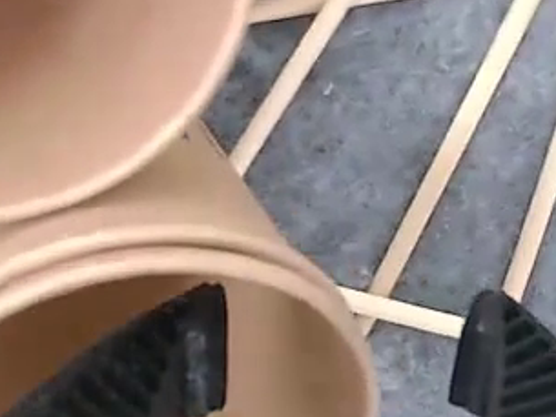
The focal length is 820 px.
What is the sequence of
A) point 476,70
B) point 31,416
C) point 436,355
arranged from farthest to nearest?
point 436,355, point 476,70, point 31,416

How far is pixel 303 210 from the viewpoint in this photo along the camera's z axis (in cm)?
21.3

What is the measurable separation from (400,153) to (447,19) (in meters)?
0.036

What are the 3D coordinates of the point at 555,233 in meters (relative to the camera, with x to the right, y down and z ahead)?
(0.075, 0.007, 0.221)

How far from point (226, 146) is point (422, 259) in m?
0.061

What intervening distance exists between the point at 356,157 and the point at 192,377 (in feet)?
0.338

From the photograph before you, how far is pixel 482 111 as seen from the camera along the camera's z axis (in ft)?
0.677

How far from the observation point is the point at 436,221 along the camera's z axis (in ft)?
0.711

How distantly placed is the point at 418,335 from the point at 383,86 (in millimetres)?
70

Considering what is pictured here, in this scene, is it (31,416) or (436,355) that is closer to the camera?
(31,416)

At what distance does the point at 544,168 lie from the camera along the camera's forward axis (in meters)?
0.212

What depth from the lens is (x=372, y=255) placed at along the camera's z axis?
218 mm

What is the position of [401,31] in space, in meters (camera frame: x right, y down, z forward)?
(0.031, -0.044, 0.202)

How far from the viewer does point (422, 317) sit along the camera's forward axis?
216 mm

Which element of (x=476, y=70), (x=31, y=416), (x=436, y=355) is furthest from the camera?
(x=436, y=355)

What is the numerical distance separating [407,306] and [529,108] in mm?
60

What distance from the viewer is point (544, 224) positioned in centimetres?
21.6

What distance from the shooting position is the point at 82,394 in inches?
4.07

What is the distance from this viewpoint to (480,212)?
21.7 centimetres

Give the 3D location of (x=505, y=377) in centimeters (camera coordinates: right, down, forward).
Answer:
(3.0, 2.2, 10.8)

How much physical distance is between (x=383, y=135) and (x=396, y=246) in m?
0.029

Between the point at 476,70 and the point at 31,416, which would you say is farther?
the point at 476,70
